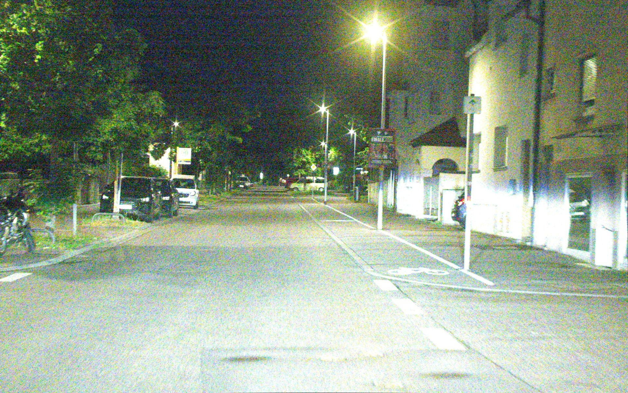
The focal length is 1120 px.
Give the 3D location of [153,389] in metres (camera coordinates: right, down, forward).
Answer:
(-1.16, 1.43, 8.22)

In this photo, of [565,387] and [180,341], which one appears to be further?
[180,341]

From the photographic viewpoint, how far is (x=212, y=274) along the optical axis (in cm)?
1793

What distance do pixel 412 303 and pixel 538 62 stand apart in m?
14.0

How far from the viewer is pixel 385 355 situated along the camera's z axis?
10.1 meters

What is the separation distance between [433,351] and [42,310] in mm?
4987

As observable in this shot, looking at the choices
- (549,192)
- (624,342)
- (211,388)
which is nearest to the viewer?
(211,388)

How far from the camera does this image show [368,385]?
844 cm

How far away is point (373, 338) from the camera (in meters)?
11.0

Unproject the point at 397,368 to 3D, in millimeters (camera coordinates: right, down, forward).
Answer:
(702, 1439, 9233)

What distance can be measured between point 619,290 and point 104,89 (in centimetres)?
1384

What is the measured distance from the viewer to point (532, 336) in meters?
11.1

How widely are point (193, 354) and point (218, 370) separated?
82 centimetres

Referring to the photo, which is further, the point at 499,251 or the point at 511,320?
the point at 499,251

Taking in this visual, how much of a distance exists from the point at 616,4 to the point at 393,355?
12.9 metres

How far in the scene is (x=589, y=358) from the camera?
9.70 m

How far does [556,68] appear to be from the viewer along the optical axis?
994 inches

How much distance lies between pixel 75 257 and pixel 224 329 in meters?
9.98

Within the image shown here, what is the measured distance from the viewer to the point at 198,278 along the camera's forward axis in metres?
17.2

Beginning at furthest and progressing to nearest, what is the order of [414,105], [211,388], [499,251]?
[414,105], [499,251], [211,388]

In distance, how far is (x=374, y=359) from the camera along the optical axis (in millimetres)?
9805

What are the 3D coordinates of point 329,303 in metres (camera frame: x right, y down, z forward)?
(0.22, 1.36, 13.92)

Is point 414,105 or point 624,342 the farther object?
point 414,105
